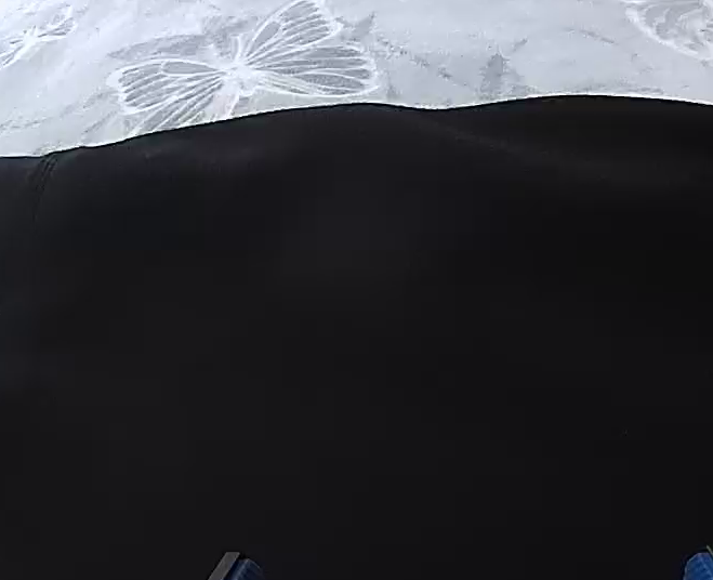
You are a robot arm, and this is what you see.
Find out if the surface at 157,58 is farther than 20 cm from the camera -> yes
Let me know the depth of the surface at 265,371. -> about 16.2 cm
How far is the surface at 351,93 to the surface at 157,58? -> about 11.5 cm
